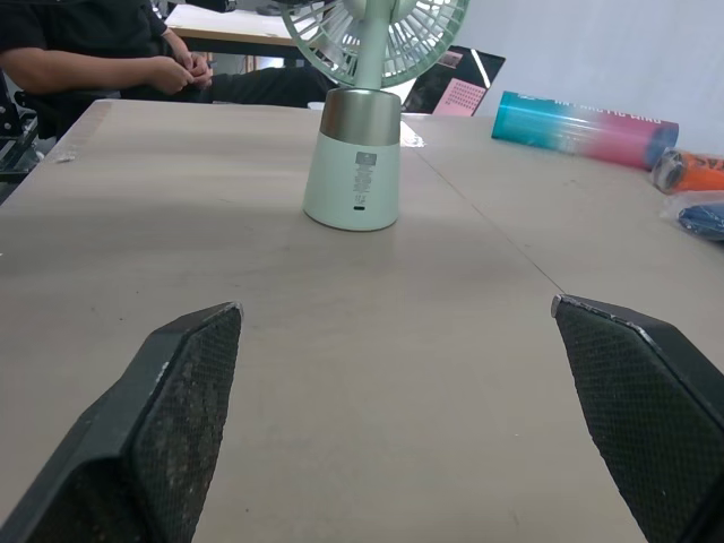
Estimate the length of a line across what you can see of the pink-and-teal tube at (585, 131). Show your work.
Physical size ≈ 5.9 cm
Endpoints: (581, 154), (590, 108)
Size in the image = √((590 − 581)² + (154 − 108)²) = 47 px
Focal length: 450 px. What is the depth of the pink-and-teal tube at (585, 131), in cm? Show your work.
Distance from the camera = focal length × physical size / size in the image = 450 × 5.9 / 47 = 56.5 cm
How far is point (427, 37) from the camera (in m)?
0.309
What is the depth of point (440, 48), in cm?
31.5
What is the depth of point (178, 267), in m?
0.274
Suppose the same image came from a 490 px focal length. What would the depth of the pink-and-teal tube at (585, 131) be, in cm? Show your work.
Distance from the camera = focal length × physical size / size in the image = 490 × 5.9 / 47 = 61.5 cm
